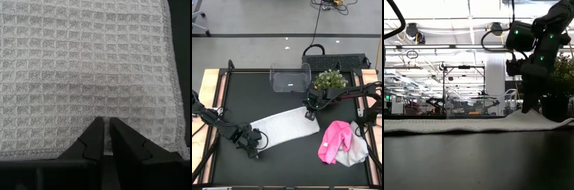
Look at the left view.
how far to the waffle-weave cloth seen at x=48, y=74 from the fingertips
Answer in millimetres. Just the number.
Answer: 50
